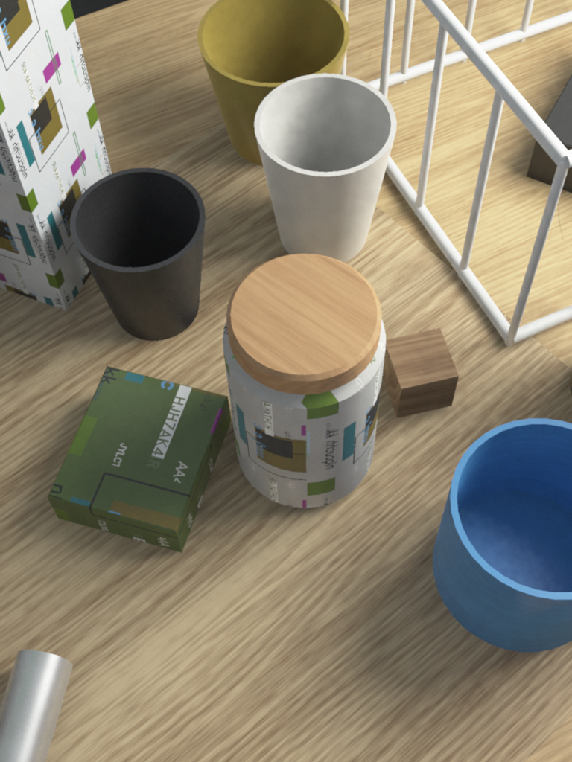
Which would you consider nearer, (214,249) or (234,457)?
(234,457)

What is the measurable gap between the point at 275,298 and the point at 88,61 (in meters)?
0.357

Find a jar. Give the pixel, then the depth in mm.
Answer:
(304, 377), 426 mm

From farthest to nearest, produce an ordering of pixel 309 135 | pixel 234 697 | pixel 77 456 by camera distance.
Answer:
pixel 309 135 → pixel 77 456 → pixel 234 697

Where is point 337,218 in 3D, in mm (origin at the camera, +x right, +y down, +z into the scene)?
(29, -91, 571)

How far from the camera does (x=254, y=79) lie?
675 mm

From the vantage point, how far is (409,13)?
649 millimetres

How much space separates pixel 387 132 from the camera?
22.08 inches

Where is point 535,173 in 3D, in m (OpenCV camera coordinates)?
(0.158, -0.132, 0.645)

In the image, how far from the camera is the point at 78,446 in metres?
0.526

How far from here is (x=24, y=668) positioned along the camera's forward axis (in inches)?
18.48

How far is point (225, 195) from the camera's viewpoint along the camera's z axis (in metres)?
0.650

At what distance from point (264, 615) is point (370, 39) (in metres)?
0.426

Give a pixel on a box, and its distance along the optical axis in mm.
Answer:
(141, 458), 522 mm

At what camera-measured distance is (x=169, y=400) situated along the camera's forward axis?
539mm

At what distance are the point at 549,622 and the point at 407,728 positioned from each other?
3.35 inches

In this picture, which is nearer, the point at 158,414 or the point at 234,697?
the point at 234,697

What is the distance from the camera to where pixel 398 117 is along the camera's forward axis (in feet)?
2.243

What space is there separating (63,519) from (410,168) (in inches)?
12.39
